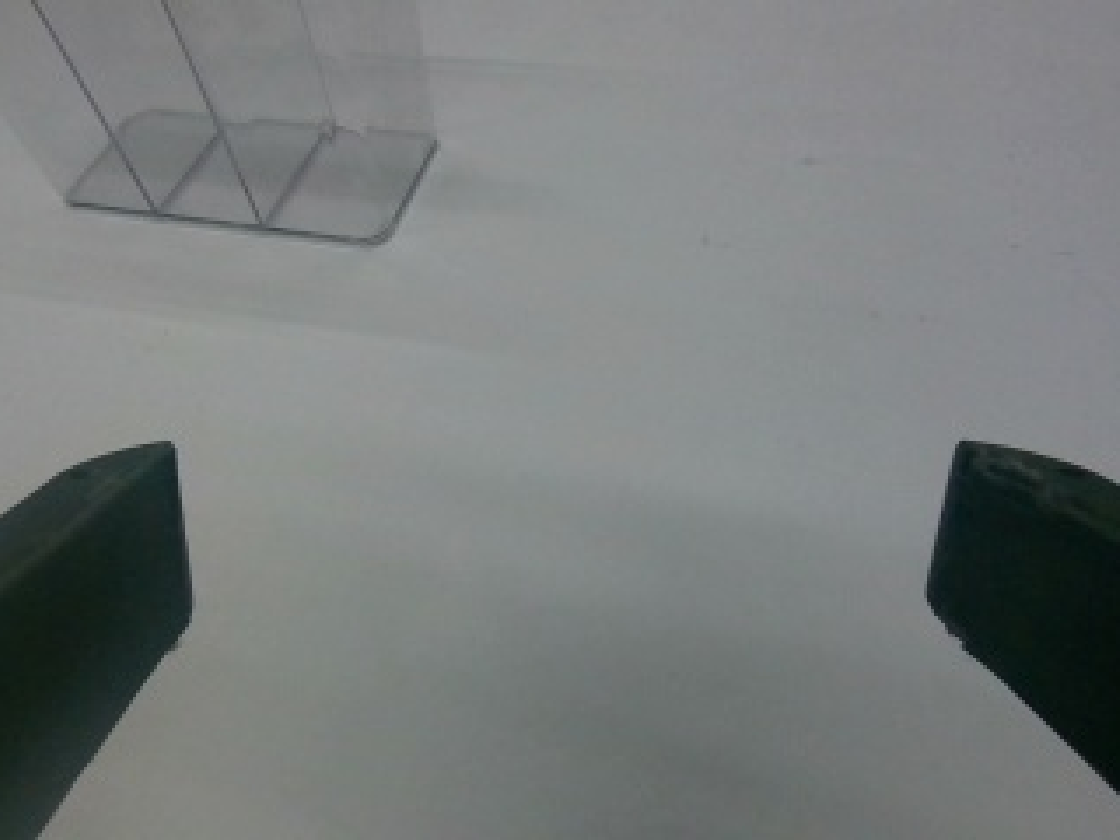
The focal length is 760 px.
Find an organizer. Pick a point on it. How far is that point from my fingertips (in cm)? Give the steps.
Where the fingertips would meet: at (545, 463), depth ≈ 11.2 cm
Organizer: at (225, 113), depth ≈ 21.6 cm
Forward = object depth - fingertip depth = 21.6 - 11.2 = 10.4 cm
Right of the fingertips ≈ -8.3 cm
Down from the fingertips ≈ -9.4 cm
Straight-line distance = sqrt(forward^2 + right^2 + down^2) = sqrt(10.4^2 + (-8.3)^2 + (-9.4)^2) = 16.3 cm
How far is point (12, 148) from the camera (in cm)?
30.0
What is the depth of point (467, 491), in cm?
18.8
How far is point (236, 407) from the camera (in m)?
0.21
